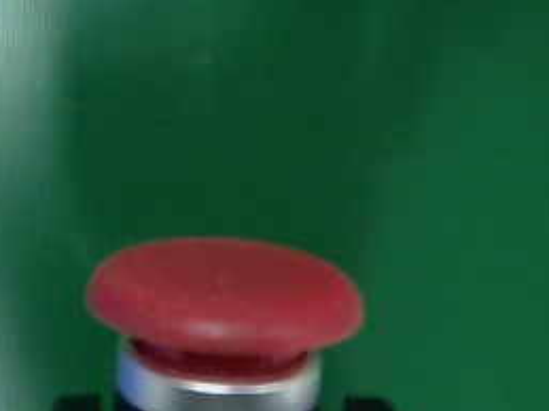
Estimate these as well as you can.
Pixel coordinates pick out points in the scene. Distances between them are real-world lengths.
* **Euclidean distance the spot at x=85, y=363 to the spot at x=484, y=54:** 11.5 centimeters
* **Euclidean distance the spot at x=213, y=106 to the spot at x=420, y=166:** 4.9 centimeters
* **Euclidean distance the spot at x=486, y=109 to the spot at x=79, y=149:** 9.2 centimeters
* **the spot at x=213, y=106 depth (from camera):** 21.7 centimeters
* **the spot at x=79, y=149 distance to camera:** 21.6 centimeters
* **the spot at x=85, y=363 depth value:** 23.1 centimeters
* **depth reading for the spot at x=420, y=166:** 22.9 centimeters
